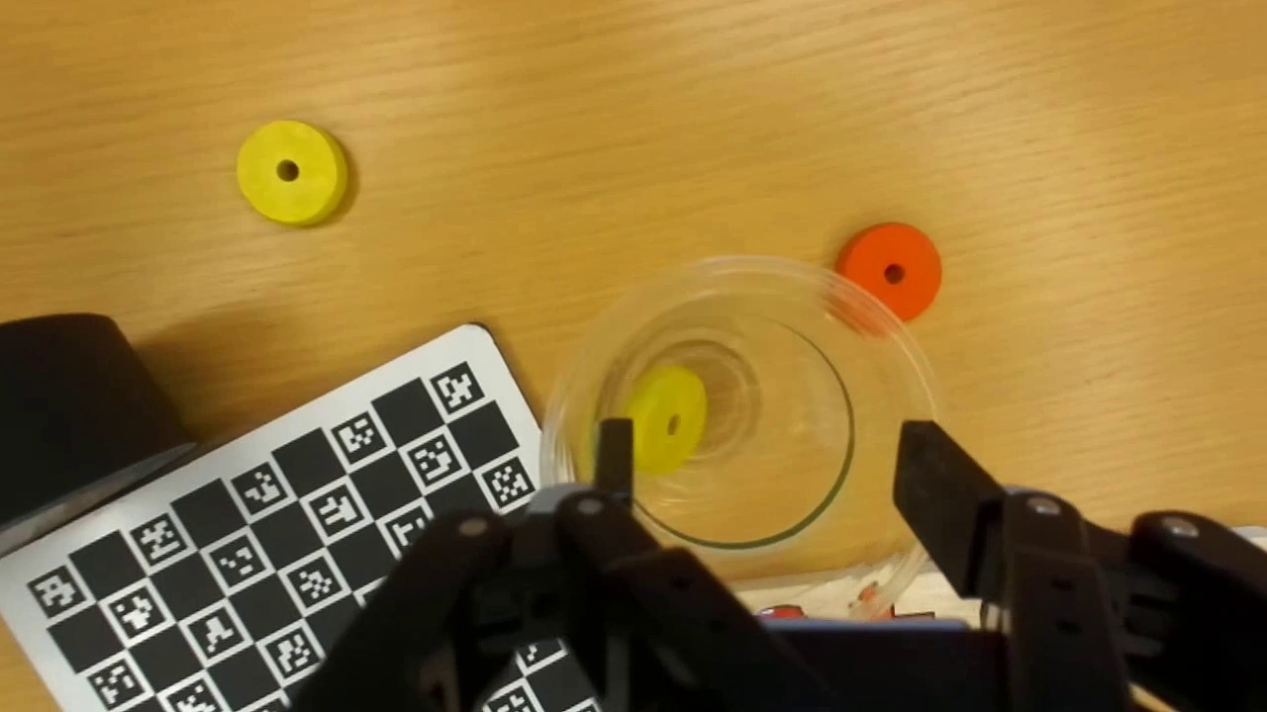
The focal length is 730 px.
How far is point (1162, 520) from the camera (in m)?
0.116
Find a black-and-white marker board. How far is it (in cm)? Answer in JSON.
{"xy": [182, 601], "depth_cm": 26.5}
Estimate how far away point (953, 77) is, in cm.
26.4
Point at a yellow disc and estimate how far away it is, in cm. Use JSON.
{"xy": [292, 164], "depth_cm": 25.7}
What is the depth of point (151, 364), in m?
0.270
